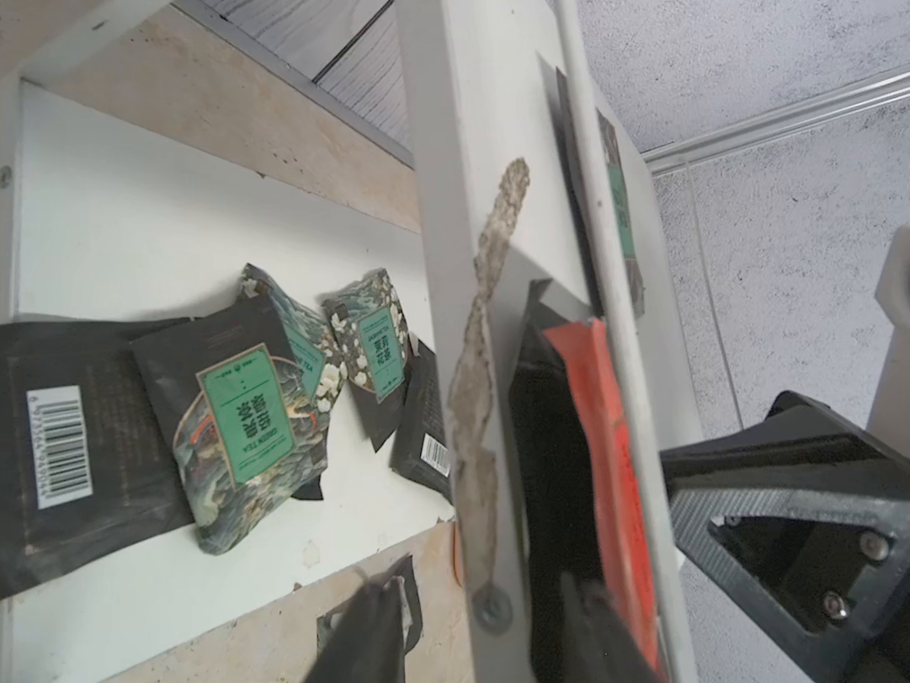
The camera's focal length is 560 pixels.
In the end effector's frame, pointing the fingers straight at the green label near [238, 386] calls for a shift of 10 centimetres left and 6 centimetres down.
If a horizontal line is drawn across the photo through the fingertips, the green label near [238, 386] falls above it.
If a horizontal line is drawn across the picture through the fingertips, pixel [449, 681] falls below it.
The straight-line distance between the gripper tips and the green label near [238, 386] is 18 centimetres.
